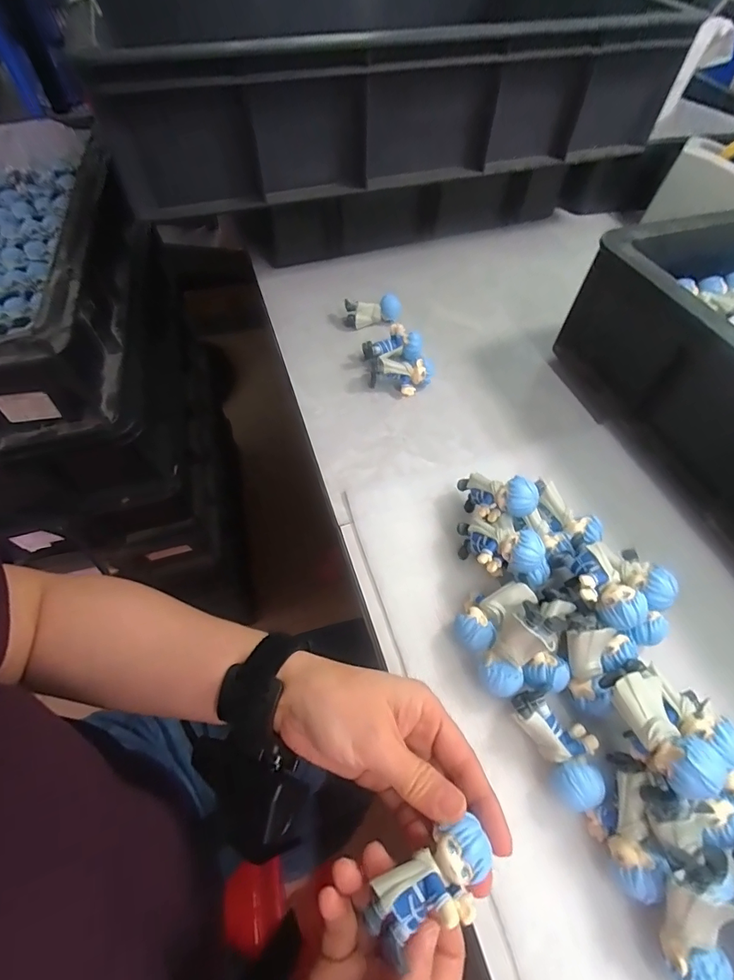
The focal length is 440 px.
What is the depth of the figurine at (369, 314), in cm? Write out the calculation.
Opposite edges: (344, 318), (401, 311)
Physical span ≈ 6.4 cm
Span in the image = √((401 - 344)² + (318 - 311)²) = 57 px
Depth = focal length × physical span / span in the image = 440 × 6.4 / 57 = 49.4 cm
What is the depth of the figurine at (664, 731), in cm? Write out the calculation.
Opposite edges: (614, 676), (728, 781)
Physical span ≈ 8.2 cm
Span in the image = √((728 - 614)² + (781 - 676)²) = 155 px
Depth = focal length × physical span / span in the image = 440 × 8.2 / 155 = 23.3 cm
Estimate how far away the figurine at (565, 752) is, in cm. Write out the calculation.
Opposite edges: (526, 691), (596, 809)
Physical span ≈ 8.1 cm
Span in the image = √((596 - 526)² + (809 - 691)²) = 137 px
Depth = focal length × physical span / span in the image = 440 × 8.1 / 137 = 26.0 cm
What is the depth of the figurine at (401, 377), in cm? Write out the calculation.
Opposite edges: (369, 375), (431, 378)
Physical span ≈ 6.1 cm
Span in the image = √((431 - 369)² + (378 - 375)²) = 62 px
Depth = focal length × physical span / span in the image = 440 × 6.1 / 62 = 43.3 cm
